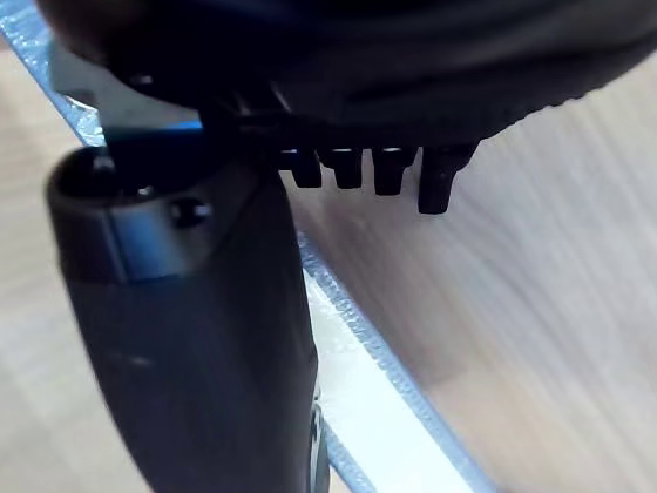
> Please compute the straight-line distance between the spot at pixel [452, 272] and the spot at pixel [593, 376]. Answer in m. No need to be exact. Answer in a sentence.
It's about 0.07 meters.
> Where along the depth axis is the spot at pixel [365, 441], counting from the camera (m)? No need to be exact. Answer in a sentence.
It's roughly 0.09 meters from the lens.
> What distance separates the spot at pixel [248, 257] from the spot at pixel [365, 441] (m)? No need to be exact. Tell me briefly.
About 0.07 meters apart.
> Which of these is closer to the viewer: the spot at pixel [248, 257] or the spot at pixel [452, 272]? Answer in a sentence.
That's the spot at pixel [248, 257].
